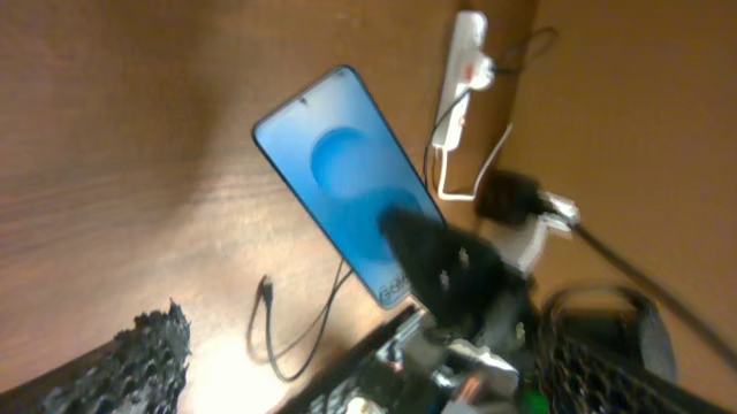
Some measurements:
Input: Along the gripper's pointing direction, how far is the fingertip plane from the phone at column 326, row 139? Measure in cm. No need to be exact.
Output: 15
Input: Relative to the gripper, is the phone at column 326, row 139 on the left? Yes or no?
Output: yes
